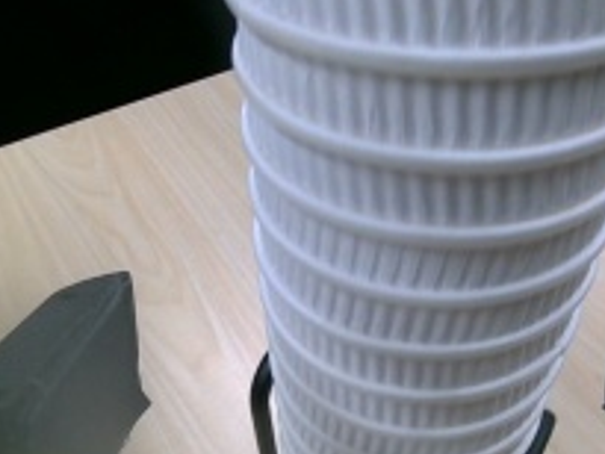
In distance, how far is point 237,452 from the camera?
316mm

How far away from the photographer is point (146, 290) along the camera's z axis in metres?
0.41

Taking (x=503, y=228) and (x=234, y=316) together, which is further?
(x=234, y=316)

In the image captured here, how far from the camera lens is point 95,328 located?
8.1 centimetres

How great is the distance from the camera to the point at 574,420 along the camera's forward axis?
319 mm

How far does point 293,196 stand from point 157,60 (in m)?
1.07

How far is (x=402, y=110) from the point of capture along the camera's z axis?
9.1 centimetres

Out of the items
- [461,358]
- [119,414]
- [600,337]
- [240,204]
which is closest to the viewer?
[119,414]

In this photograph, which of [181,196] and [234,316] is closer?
[234,316]

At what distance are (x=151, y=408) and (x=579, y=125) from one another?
296 mm

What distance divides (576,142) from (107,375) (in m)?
0.07

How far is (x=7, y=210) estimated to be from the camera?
0.47 metres

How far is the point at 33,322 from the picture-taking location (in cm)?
8.1

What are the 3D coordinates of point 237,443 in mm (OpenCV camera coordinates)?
(-33, 110, 320)

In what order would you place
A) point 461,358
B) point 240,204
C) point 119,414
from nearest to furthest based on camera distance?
point 119,414
point 461,358
point 240,204

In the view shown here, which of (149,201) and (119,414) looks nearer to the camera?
(119,414)

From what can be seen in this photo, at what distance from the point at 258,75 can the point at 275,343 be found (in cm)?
7.4

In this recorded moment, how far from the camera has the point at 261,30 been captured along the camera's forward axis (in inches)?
3.79

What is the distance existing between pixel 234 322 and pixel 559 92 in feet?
1.02

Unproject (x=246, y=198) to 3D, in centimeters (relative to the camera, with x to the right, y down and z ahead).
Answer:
(-4.0, -2.0, 46.6)

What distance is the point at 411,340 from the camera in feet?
0.40

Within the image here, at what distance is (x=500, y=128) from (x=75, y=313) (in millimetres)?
63

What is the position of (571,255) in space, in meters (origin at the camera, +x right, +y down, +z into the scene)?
(0.049, 0.005, 0.115)
